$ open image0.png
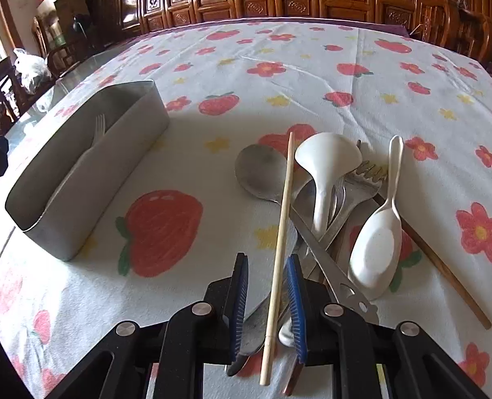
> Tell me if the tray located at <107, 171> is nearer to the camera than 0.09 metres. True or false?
false
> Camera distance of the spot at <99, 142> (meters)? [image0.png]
about 0.187 metres
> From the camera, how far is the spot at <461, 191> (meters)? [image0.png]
about 0.156 metres
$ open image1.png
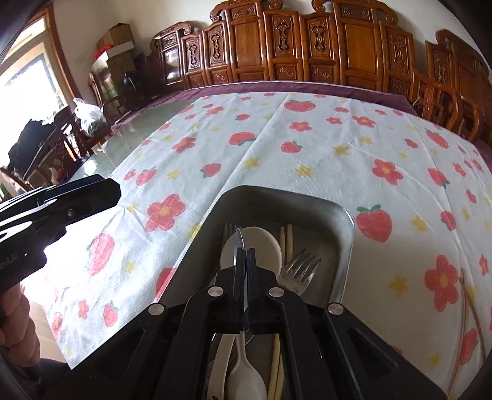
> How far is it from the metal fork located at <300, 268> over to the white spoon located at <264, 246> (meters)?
about 0.043 metres
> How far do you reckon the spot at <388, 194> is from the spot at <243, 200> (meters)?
about 0.194 metres
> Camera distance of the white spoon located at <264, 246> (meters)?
about 0.158 metres
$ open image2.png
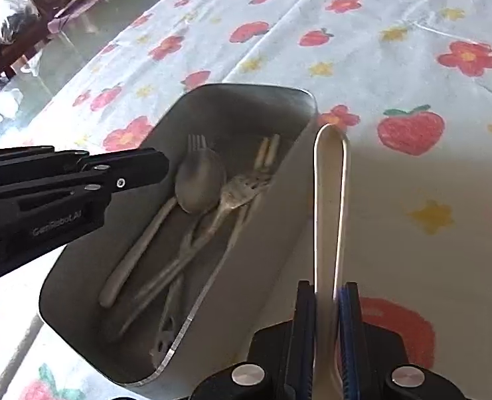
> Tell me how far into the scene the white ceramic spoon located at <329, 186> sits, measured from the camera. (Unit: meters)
about 0.143 metres
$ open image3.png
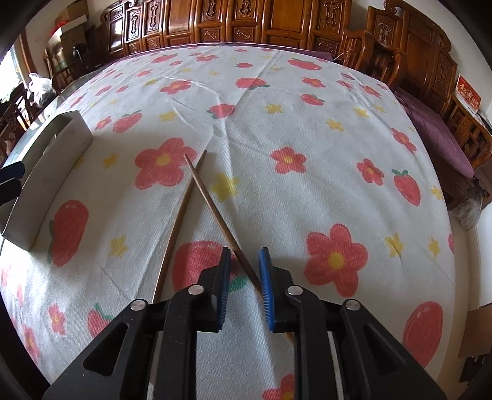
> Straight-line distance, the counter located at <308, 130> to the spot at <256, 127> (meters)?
about 0.059 metres
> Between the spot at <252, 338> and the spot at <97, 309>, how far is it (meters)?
about 0.126 metres
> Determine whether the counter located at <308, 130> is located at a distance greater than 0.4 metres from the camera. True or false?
false
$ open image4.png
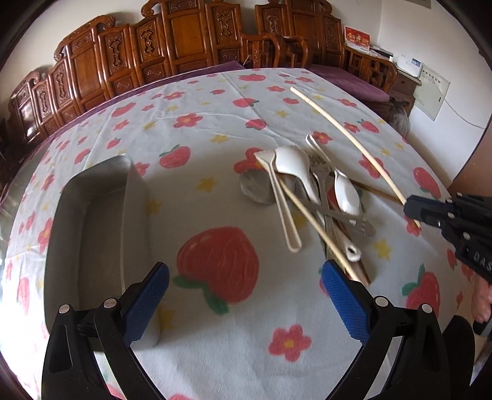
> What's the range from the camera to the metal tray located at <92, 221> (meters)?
about 0.194 metres
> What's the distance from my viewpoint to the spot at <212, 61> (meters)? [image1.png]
about 1.054 metres
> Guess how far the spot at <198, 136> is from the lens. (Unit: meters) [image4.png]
about 0.282 metres
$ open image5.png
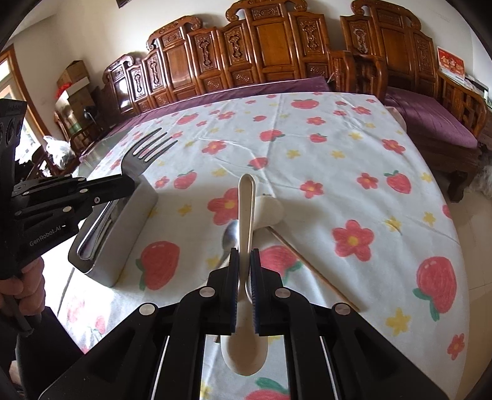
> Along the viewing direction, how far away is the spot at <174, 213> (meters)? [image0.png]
about 0.195 metres
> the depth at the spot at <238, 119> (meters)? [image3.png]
about 0.203 metres
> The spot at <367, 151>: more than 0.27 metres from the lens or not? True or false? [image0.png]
false
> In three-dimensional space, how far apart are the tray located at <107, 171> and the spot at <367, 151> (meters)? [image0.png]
about 0.237 metres
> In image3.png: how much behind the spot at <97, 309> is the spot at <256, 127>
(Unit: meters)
about 0.093 metres
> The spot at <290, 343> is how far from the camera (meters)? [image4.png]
about 0.127 metres
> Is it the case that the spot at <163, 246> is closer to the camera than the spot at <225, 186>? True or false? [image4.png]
true
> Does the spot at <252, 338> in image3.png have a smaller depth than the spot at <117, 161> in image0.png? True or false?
true
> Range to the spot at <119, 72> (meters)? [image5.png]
about 1.224 metres
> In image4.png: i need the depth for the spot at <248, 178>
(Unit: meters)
about 0.208 metres
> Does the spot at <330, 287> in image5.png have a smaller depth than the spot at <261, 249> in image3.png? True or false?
false
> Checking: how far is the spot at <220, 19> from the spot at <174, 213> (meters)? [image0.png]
about 1.343 metres
